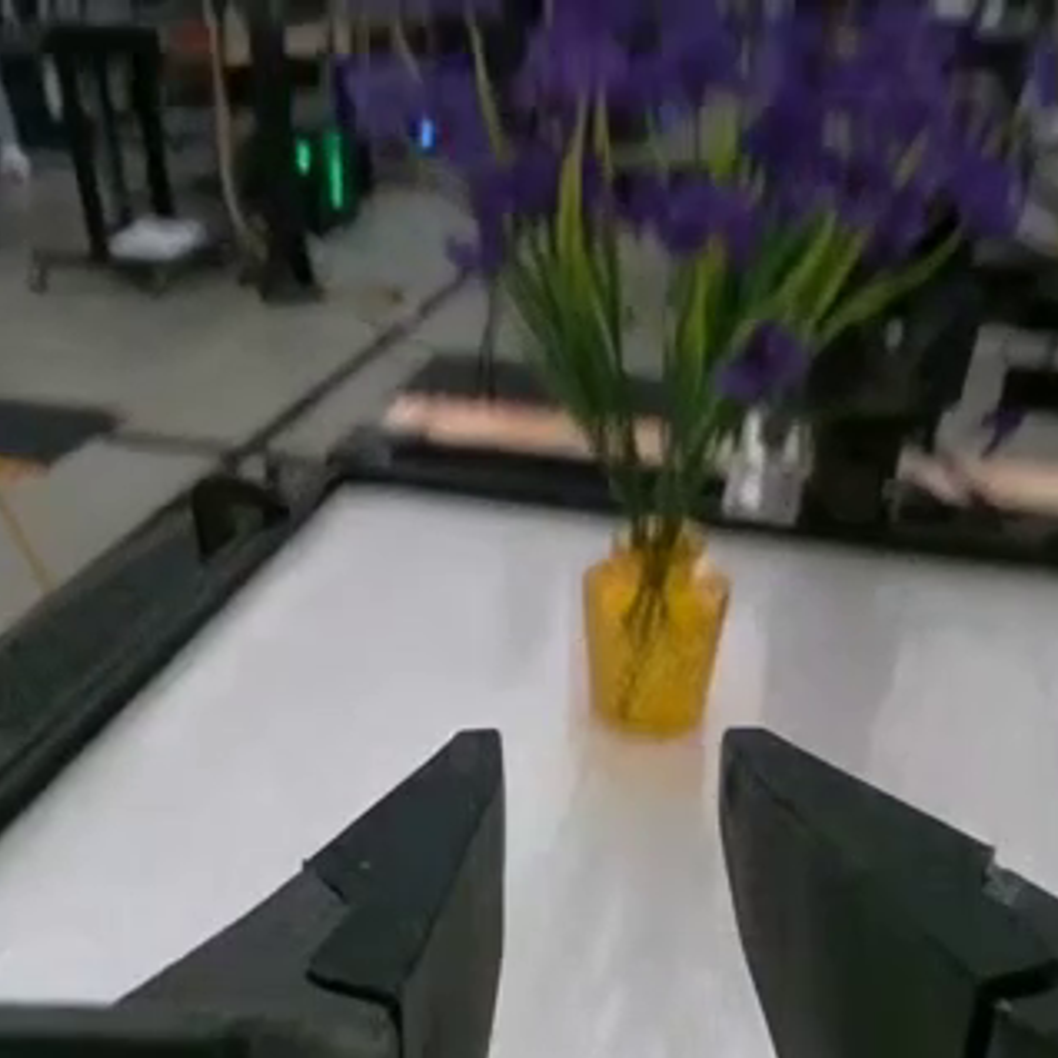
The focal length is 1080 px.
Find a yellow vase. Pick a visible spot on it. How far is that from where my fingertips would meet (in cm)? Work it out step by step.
Where the fingertips would meet: pixel (611, 798), depth ≈ 11.0 cm
Yellow vase: pixel (653, 630), depth ≈ 51.9 cm
Forward = object depth - fingertip depth = 51.9 - 11.0 = 40.9 cm
Right of the fingertips ≈ 5.8 cm
Down from the fingertips ≈ -0.9 cm
Total distance = √(forward² + right² + down²) = √(40.9² + 5.8² + (-0.9)²) = 41.3 cm
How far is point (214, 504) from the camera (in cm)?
75.9
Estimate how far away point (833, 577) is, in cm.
69.5
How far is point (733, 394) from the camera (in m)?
0.373
